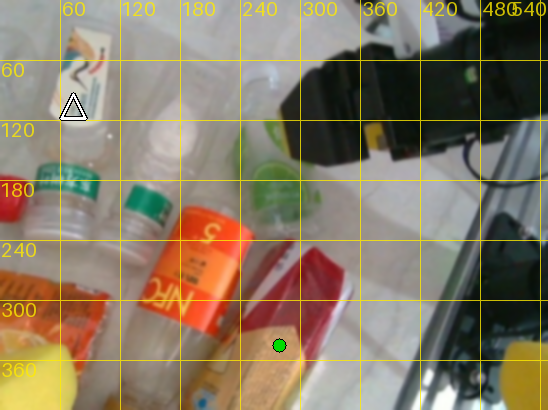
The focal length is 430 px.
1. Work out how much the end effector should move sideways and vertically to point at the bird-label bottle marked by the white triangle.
5.5 in to the left and 0.3 in up.
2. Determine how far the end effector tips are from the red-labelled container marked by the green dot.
7.6 in.
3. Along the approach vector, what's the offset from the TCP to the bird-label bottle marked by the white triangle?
8.4 in.
